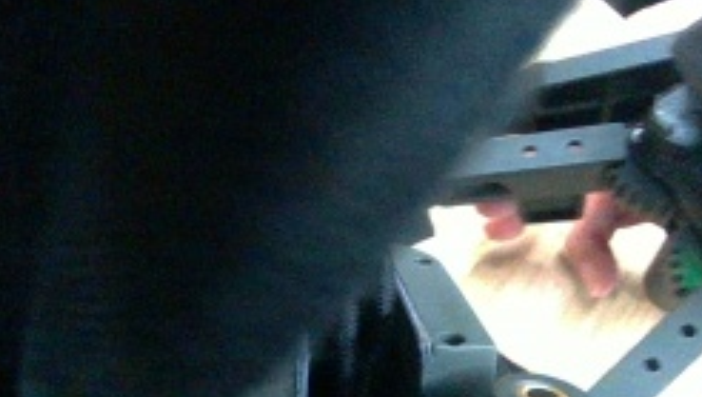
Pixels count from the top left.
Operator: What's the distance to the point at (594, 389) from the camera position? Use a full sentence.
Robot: The camera is separated from the point at (594, 389) by 14.0 cm.
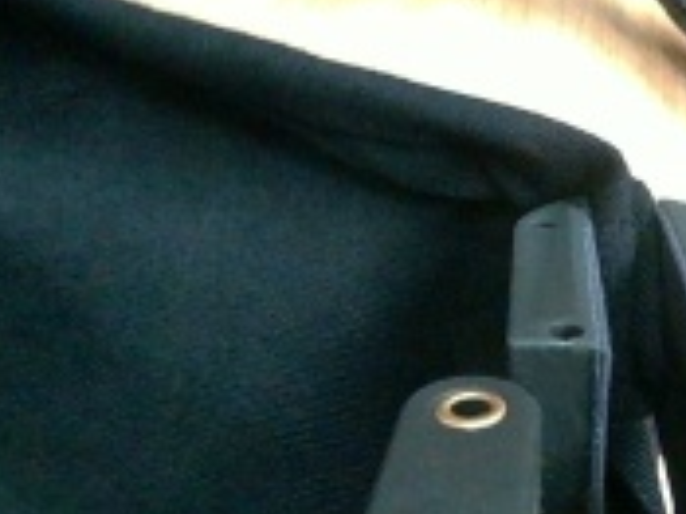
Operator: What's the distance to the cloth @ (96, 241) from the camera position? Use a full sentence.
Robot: The camera is separated from the cloth @ (96, 241) by 14.1 cm.
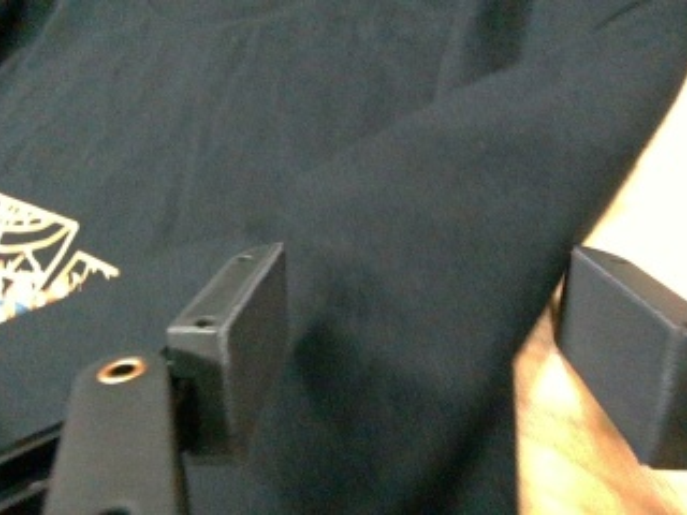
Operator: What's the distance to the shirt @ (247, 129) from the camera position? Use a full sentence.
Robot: The camera is separated from the shirt @ (247, 129) by 17.4 cm.
